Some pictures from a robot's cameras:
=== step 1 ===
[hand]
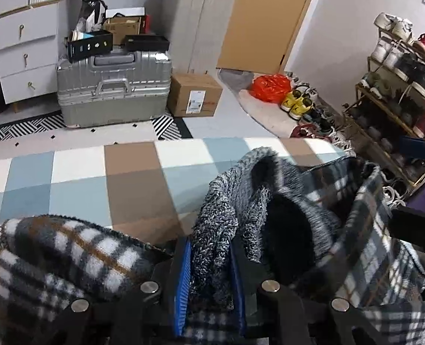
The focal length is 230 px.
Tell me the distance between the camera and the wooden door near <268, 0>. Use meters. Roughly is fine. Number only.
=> 1.11
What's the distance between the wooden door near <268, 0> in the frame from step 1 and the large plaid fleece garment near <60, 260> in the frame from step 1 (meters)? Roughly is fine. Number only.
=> 1.58
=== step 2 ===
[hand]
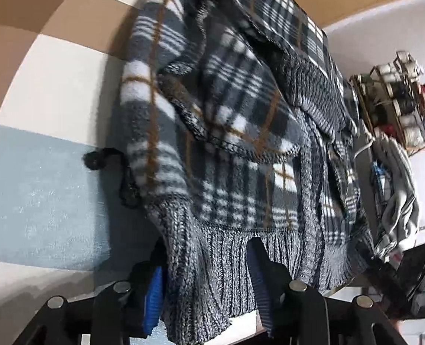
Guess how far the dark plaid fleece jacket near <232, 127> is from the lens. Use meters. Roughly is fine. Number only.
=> 0.13
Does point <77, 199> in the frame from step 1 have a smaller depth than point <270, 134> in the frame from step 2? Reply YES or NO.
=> NO
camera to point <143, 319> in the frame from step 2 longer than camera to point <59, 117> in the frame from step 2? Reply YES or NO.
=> NO
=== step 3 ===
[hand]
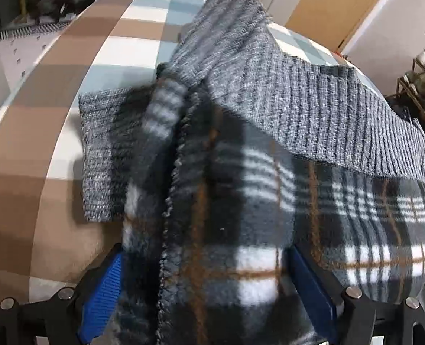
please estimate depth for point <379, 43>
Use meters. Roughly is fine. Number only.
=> 1.09
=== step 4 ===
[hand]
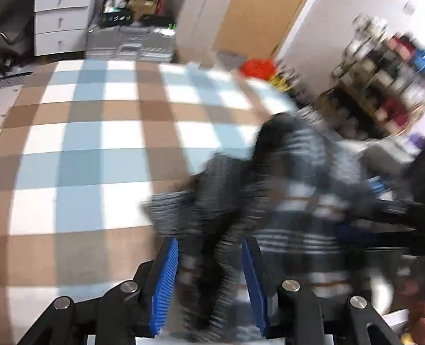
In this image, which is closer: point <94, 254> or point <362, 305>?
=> point <362, 305>
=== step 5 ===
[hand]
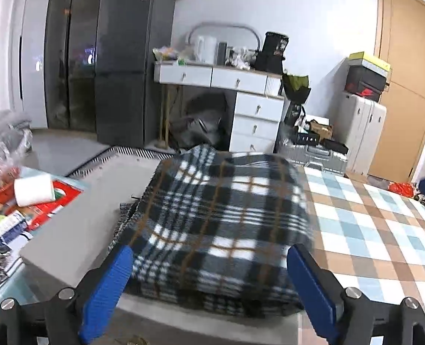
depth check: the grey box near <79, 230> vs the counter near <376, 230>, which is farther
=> counter
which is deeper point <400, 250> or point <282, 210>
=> point <400, 250>
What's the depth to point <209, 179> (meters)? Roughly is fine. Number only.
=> 0.16
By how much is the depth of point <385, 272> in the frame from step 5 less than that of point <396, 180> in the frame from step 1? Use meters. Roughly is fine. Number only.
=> 0.69
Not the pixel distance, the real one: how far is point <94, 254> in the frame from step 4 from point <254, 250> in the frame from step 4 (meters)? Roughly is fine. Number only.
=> 0.18
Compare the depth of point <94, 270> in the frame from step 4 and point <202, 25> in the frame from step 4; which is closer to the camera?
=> point <94, 270> in the frame from step 4
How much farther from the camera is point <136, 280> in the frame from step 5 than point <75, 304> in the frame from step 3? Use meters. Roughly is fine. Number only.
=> 0.06
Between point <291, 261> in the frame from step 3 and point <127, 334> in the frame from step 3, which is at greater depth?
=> point <291, 261> in the frame from step 3
